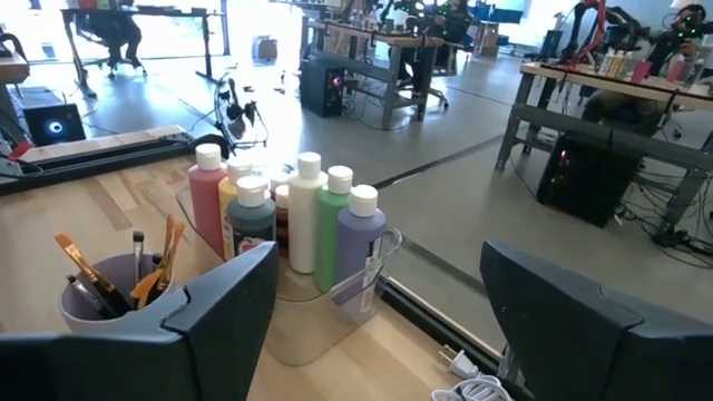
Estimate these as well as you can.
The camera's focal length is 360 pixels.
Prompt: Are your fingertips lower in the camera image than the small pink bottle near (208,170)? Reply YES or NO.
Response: YES

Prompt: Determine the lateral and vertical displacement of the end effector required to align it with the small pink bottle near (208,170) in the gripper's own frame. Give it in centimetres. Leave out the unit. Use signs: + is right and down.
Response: (-18.0, 6.2)

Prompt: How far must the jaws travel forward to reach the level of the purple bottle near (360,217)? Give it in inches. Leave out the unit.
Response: 9.5

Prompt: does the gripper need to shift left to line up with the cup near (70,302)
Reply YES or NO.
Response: YES

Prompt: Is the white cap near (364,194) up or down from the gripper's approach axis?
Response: down

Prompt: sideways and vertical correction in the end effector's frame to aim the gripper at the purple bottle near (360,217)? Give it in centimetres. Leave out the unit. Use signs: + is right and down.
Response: (-0.5, 9.1)

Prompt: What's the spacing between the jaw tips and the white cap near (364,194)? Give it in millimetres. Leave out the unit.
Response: 253

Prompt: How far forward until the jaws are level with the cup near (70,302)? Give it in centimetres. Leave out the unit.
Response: 12.9

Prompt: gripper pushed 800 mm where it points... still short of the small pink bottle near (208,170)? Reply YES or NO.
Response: NO

